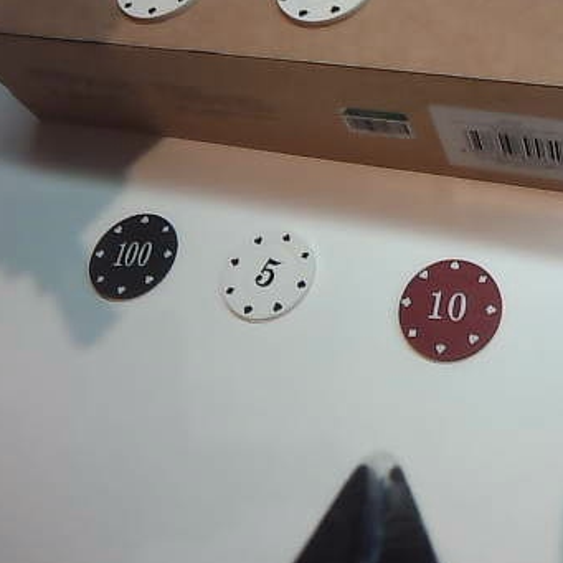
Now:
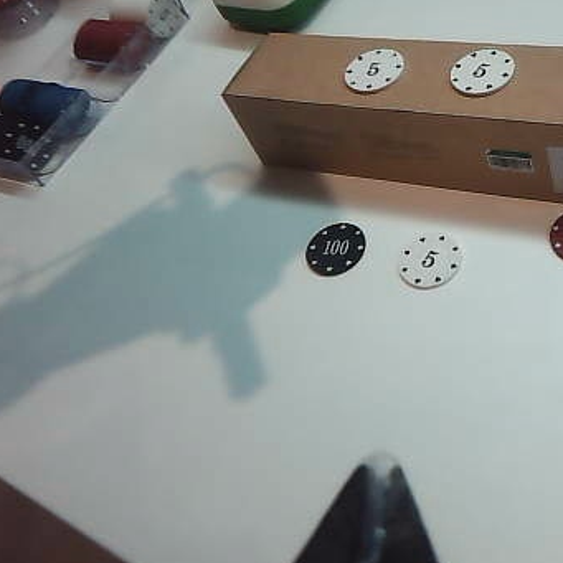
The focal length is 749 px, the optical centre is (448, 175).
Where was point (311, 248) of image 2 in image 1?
[97, 255]
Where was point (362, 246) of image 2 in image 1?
[171, 252]
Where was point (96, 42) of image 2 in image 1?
out of view
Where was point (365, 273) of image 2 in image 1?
[175, 294]
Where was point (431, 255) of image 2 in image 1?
[270, 266]
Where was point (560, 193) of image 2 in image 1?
[457, 167]
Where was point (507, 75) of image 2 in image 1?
out of view
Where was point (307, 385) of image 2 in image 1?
[81, 483]
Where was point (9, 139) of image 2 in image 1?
out of view
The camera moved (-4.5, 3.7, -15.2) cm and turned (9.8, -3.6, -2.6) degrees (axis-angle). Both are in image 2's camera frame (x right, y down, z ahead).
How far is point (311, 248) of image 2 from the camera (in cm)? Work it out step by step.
Match in image 1: (97, 255)
Lens distortion: small
Corrected for the turn = (97, 255) rotated by (-9.8, 3.6, 2.6) degrees = (137, 369)
Shift in x = 137 - 311 = -174 px
Pixels from centre = 137 - 448 = -311 px
Depth = (focal length * move right - pixels from centre * move ahead) / shift = (749 * (-4.5) - (-311) * (-15.2)) / (-174) = (-3370.5 - 4727.2) / (-174) = -8097.7 / (-174) = 46.5 cm
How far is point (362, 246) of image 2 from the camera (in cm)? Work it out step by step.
Match in image 1: (171, 252)
Lens distortion: small
Corrected for the turn = (171, 252) rotated by (-9.8, 3.6, 2.6) degrees = (210, 370)
Shift in x = 210 - 362 = -152 px
Pixels from centre = 210 - 448 = -238 px
Depth = (focal length * move right - pixels from centre * move ahead) / shift = (749 * (-4.5) - (-238) * (-15.2)) / (-152) = (-3370.5 - 3617.6) / (-152) = -6988.1 / (-152) = 46.0 cm
